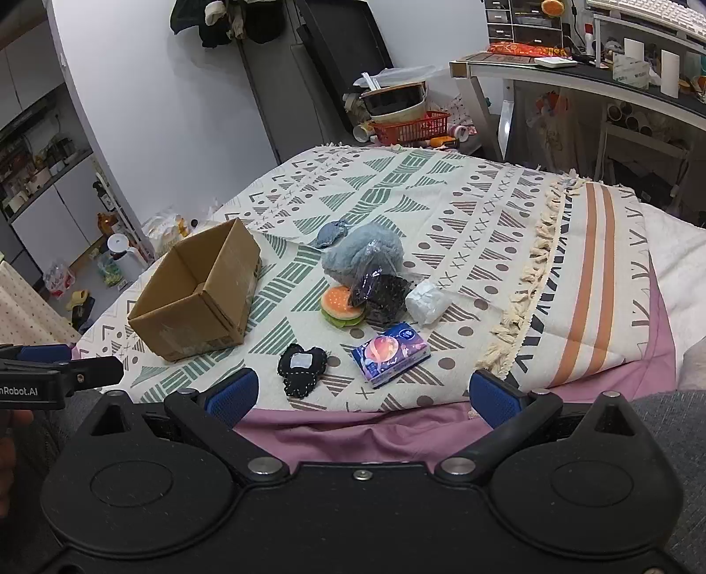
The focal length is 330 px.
Find a burger plush and give the pixel. Answer: (343,306)
